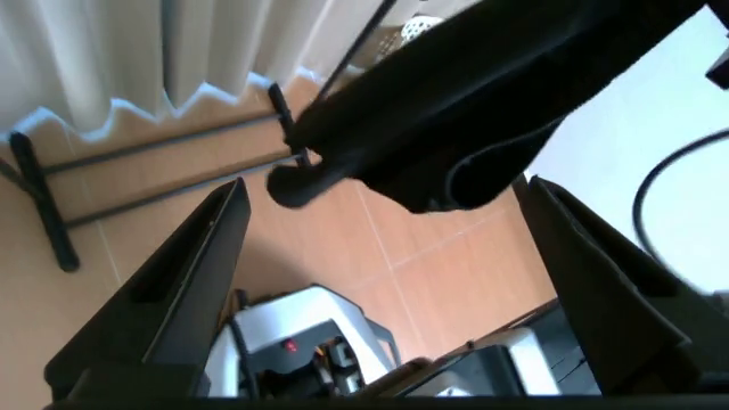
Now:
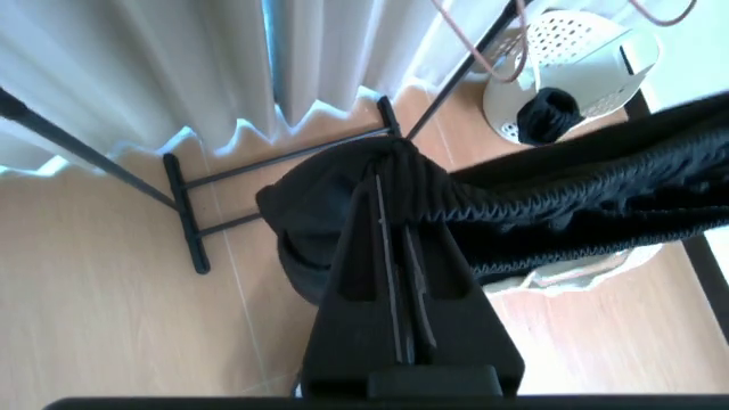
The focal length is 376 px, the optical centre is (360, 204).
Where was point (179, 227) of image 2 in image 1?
[37, 218]
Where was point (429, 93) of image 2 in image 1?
[317, 85]
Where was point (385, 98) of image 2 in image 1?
[276, 85]
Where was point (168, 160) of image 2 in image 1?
[17, 142]
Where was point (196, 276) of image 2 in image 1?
[62, 275]
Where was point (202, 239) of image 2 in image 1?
[68, 232]
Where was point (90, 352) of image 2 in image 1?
out of view
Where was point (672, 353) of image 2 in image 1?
[524, 305]
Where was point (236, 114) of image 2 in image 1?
[111, 94]
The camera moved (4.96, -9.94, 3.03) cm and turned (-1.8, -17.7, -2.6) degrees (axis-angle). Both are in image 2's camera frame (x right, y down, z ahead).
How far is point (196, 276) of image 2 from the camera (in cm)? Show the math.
Same point in image 1: (62, 275)
Lens distortion: small
Without the rotation = (62, 275) rotated by (1.8, 17.7, 2.6) degrees = (217, 243)
Disparity in y = 243 − 276 = -33 px
Pixels from centre = 243 − 204 = 39 px
Depth = (focal length × move down − pixels from centre × move ahead) ÷ disparity = (376 × (-9.94) − 39 × 3.03) ÷ (-33) = (-3737.44 − 118.17) ÷ (-33) = -3855.61 ÷ (-33) = 116.8 cm
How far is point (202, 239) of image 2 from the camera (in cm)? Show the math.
Same point in image 1: (68, 232)
Lens distortion: small
Without the rotation = (68, 232) rotated by (1.8, 17.7, 2.6) degrees = (222, 208)
Disparity in y = 208 − 239 = -31 px
Pixels from centre = 208 − 204 = 4 px
Depth = (focal length × move down − pixels from centre × move ahead) ÷ disparity = (376 × (-9.94) − 4 × 3.03) ÷ (-31) = (-3737.44 − 12.12) ÷ (-31) = -3749.56 ÷ (-31) = 121.0 cm
